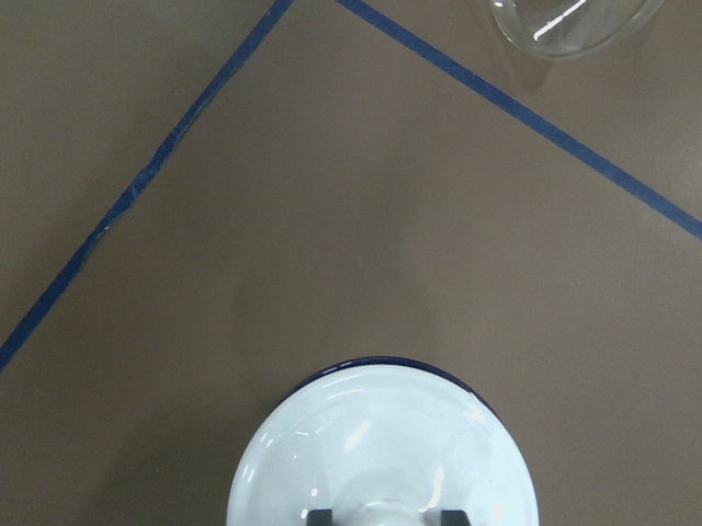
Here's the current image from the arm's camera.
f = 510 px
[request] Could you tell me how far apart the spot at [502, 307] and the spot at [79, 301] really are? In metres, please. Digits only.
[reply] 0.254
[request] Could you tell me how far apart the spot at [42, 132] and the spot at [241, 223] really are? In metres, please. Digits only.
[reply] 0.141
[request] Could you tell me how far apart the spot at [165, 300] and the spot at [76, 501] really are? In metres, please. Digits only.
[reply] 0.124
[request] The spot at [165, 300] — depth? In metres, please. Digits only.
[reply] 0.305
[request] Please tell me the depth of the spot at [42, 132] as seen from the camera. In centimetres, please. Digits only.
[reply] 32.0
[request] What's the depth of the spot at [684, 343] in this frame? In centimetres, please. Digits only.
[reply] 29.9
